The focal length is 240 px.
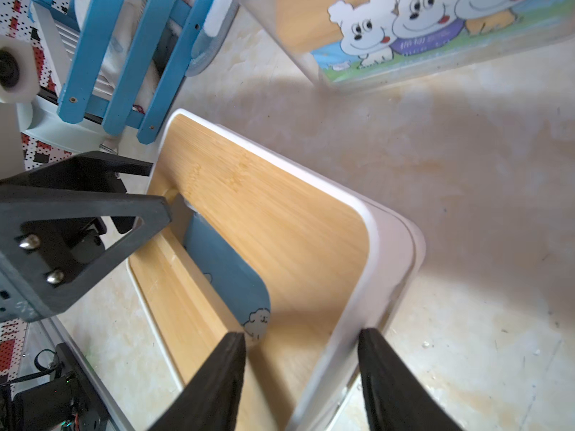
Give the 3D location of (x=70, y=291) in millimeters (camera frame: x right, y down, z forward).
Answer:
(-124, 41, 145)

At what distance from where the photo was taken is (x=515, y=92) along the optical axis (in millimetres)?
136

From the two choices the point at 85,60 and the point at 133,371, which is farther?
the point at 133,371

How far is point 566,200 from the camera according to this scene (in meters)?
0.121

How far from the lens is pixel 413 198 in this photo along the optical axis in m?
0.163

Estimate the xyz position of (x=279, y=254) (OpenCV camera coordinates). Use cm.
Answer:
(-0.3, 1.5, 10.3)

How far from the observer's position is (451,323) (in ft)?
0.478

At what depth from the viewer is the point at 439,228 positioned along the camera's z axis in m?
0.153

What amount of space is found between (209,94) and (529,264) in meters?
0.325

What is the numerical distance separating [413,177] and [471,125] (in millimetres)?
44

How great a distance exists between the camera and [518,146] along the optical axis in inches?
5.26

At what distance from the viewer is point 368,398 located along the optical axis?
83 mm

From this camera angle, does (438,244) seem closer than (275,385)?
No

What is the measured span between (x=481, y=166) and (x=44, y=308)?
267mm

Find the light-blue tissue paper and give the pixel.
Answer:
(222, 268)

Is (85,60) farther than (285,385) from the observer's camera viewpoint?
Yes

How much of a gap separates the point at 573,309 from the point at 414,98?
0.144 meters

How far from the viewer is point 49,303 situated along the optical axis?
14.1 cm
